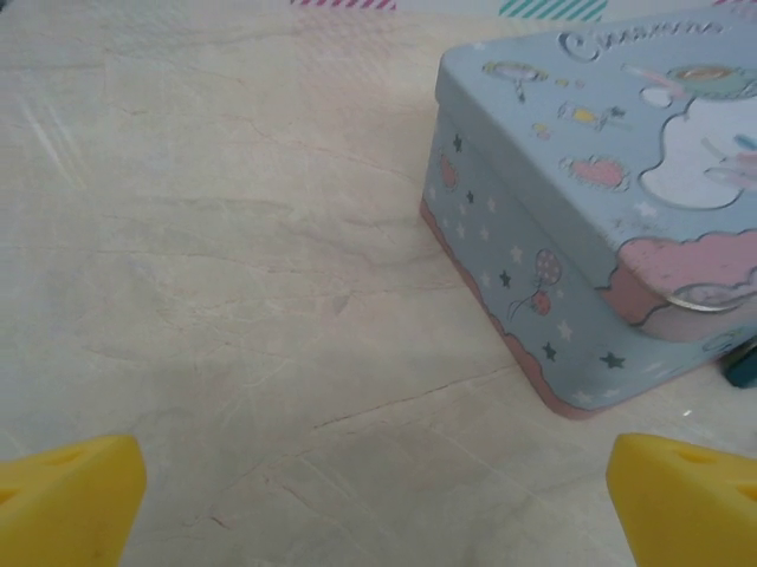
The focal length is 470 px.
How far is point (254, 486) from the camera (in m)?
0.147
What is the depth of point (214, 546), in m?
0.136
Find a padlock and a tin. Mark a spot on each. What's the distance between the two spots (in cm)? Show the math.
Padlock: at (745, 365), depth ≈ 17.0 cm
Tin: at (568, 213), depth ≈ 12.7 cm
Difference across the image ≈ 9.8 cm
Depth difference = 17.0 - 12.7 = 4.3 cm
Total distance = sqrt(difference across the image^2 + depth difference^2) = sqrt(9.8^2 + 4.3^2) = 10.7 cm
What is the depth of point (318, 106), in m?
0.277
